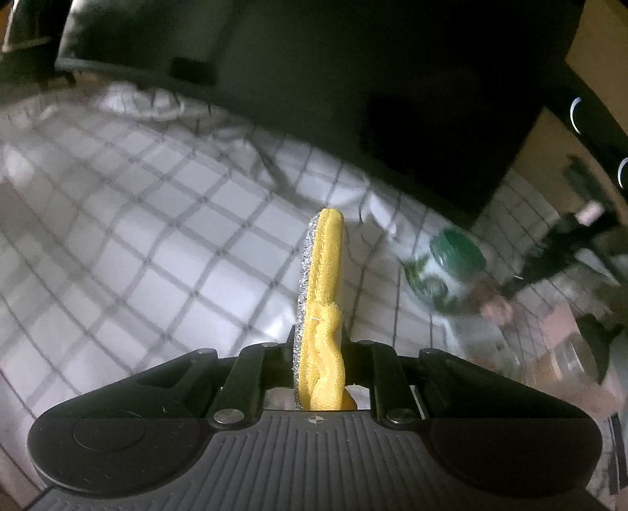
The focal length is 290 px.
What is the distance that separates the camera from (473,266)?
29.2 centimetres

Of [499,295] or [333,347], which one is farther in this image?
[499,295]

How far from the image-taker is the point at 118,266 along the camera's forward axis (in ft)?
0.684

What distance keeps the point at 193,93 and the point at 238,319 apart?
30.0 centimetres

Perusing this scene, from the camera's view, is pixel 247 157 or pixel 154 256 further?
pixel 247 157

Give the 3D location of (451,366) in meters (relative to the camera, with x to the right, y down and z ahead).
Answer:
(0.039, 0.032, 0.078)

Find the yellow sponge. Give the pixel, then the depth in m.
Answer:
(323, 298), 0.096 m

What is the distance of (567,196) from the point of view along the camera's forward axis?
1.285 ft

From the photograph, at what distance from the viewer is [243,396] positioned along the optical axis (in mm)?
66

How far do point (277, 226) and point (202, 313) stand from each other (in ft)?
0.346

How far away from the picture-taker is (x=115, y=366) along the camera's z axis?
0.520 feet

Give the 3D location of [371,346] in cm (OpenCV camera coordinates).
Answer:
(1.8, 3.1, 10.1)

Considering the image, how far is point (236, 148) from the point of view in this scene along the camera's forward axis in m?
0.361

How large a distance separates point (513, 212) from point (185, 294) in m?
0.485

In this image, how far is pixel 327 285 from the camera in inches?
3.83

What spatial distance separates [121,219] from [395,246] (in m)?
0.322

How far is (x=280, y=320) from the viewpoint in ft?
0.718

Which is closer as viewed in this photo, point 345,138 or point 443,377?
point 443,377
